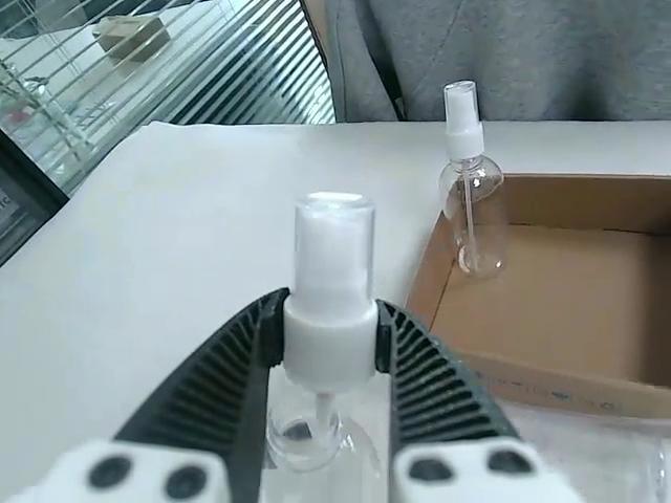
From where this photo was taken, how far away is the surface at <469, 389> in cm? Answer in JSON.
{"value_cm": 9.6}
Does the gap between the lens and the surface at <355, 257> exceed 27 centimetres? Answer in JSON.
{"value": false}
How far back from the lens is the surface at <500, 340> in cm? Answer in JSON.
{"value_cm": 35.1}
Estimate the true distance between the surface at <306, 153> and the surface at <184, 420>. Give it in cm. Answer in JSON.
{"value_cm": 53.9}
